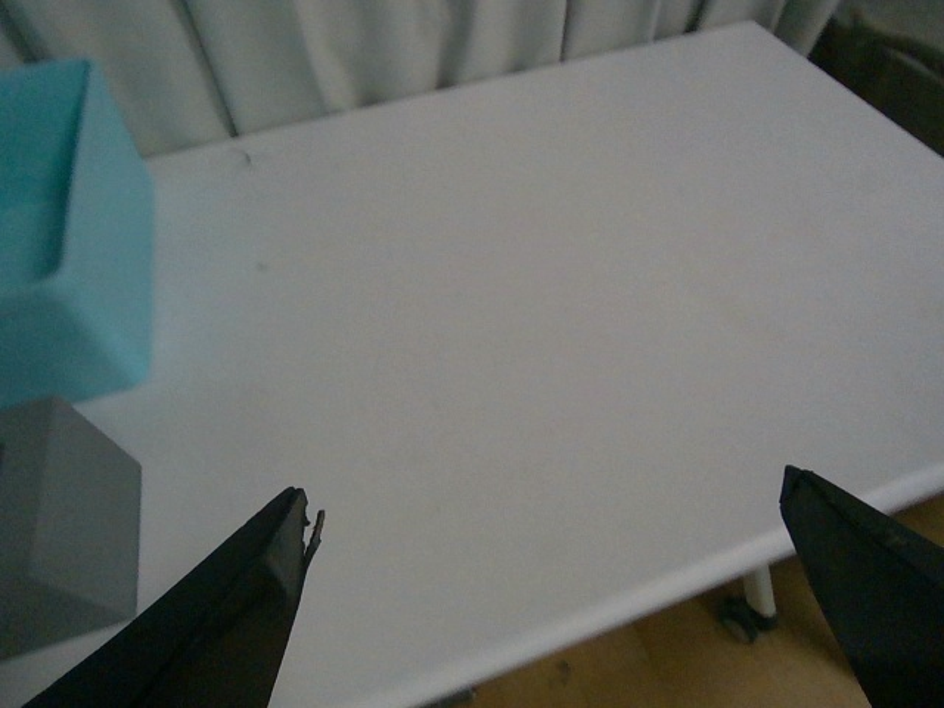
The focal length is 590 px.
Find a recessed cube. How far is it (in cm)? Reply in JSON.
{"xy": [70, 486], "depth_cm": 27.1}
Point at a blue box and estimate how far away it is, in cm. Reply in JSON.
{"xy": [77, 192], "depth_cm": 33.2}
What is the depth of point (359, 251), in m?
0.455
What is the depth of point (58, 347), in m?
0.332
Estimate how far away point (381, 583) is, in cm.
31.1
